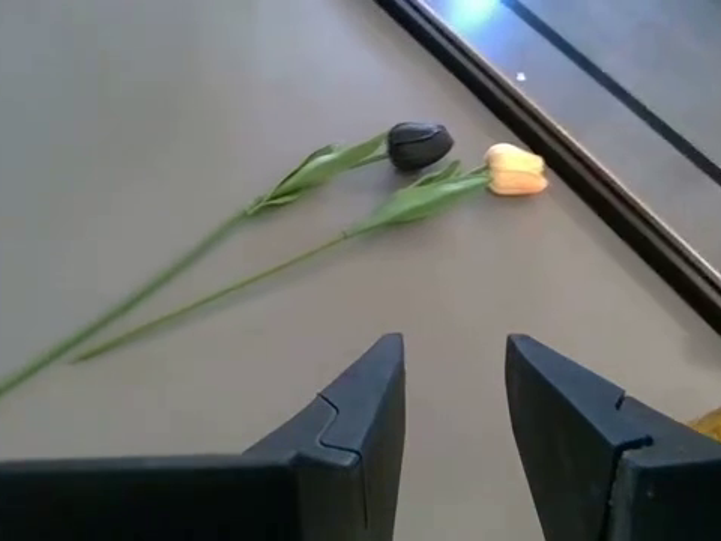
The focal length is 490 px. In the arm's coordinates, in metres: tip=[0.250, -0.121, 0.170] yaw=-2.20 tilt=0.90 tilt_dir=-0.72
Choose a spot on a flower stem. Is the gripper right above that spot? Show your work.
Flower stem: pixel (14, 377)
Where the gripper would land: (400, 474)
Offset right in the picture: about -0.206 m
Offset up in the picture: about 0.042 m
Picture right, in the arm's axes = (cos(yaw), sin(yaw)) = (cos(-2.20), sin(-2.20)) = (-0.589, -0.808)
Picture up, in the arm's axes = (-sin(yaw), cos(yaw)) = (0.808, -0.589)
Move = offset right * picture right + offset up * picture up = -0.206 * (-0.589, -0.808) + 0.042 * (0.808, -0.589) = (0.155, 0.142) m
Goal = tip + move = (0.250, -0.121) + (0.155, 0.142) = (0.405, 0.021) m
Length of the move = sqrt(0.155^2 + 0.142^2) = 0.210 m
Lined up (within 0.02 m)? 0.210 >= 0.02, so no
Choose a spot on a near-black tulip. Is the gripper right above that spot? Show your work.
Near-black tulip: pixel (418, 140)
Where the gripper would land: (400, 474)
Offset right in the picture: about 0.005 m
Offset up in the picture: about 0.214 m
Picture right, in the arm's axes = (cos(yaw), sin(yaw)) = (cos(-2.20), sin(-2.20)) = (-0.589, -0.808)
Picture up, in the arm's axes = (-sin(yaw), cos(yaw)) = (0.808, -0.589)
Move = offset right * picture right + offset up * picture up = 0.005 * (-0.589, -0.808) + 0.214 * (0.808, -0.589) = (0.170, -0.130) m
Goal = tip + move = (0.250, -0.121) + (0.170, -0.130) = (0.420, -0.251) m
Length of the move = sqrt(0.170^2 + (-0.130)^2) = 0.214 m
Lined up (within 0.02 m)? 0.214 >= 0.02, so no
